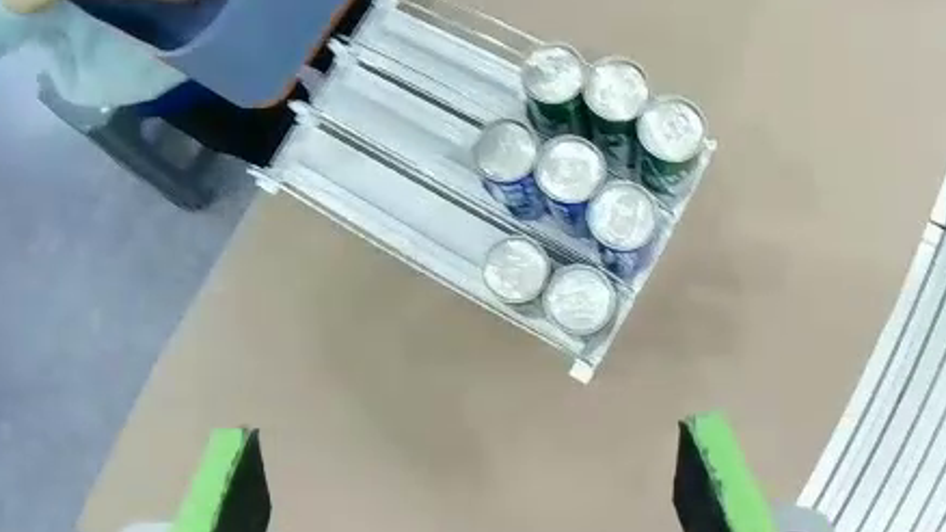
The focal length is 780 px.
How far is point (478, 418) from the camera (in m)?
0.684
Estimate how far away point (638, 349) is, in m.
0.674
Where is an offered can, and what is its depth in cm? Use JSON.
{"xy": [504, 152], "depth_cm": 59.4}
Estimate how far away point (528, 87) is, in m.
0.607
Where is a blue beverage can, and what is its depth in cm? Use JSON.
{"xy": [625, 213], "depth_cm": 56.2}
